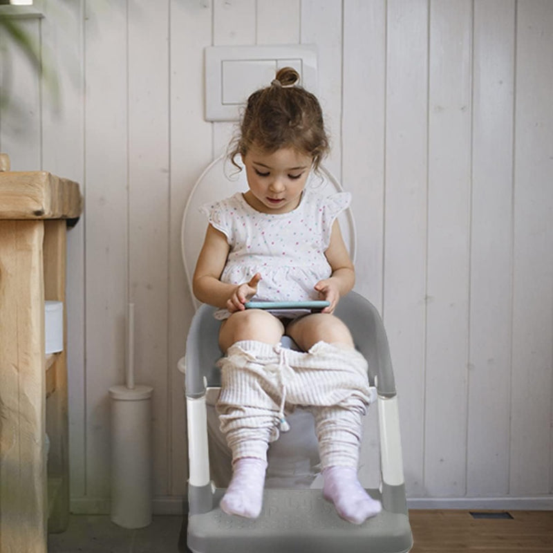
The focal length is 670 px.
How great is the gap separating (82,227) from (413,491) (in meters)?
1.02

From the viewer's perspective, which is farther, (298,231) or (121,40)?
(121,40)

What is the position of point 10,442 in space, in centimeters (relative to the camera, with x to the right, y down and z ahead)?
(-49, 30, 122)

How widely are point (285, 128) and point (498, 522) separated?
40.8 inches

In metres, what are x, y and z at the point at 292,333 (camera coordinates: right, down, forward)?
(0.03, 0.10, 1.17)

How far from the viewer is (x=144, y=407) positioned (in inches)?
60.2

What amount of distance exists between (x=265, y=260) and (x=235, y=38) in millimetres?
590

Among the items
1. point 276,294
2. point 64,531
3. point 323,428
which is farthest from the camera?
point 64,531

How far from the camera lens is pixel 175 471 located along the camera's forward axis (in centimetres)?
162

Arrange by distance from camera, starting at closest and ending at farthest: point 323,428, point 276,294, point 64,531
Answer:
point 323,428 < point 276,294 < point 64,531

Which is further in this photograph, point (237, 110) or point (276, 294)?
point (237, 110)

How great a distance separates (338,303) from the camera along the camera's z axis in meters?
1.29

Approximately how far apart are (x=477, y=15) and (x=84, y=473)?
1.40m

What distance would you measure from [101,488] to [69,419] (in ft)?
0.66

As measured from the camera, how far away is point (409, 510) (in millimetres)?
1599

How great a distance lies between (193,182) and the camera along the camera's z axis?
1.56 m

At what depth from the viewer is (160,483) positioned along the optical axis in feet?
5.32

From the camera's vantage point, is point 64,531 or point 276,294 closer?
point 276,294

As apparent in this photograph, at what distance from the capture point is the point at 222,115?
1.53 meters

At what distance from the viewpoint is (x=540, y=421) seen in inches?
62.9

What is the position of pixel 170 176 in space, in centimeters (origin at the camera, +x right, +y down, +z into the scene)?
(-25, -24, 157)

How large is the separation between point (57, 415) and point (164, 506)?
344 millimetres

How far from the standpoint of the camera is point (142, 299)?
1.59 meters
